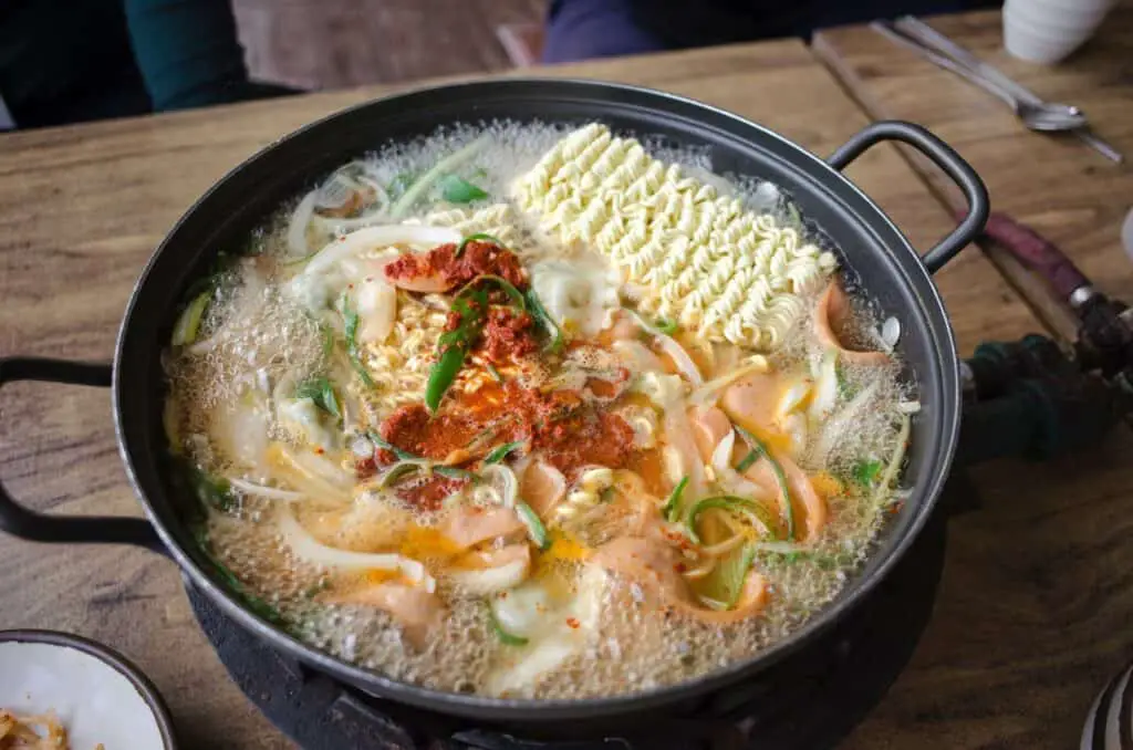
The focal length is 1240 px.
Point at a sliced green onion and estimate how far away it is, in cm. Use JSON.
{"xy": [777, 478], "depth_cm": 45.9}
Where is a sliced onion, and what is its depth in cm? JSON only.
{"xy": [346, 556], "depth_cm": 43.3}
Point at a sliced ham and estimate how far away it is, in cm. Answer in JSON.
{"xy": [396, 605], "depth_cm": 41.9}
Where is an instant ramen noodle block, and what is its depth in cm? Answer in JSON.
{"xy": [674, 239], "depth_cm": 52.1}
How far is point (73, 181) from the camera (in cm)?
62.9
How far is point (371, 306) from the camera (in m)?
0.49
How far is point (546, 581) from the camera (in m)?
0.43
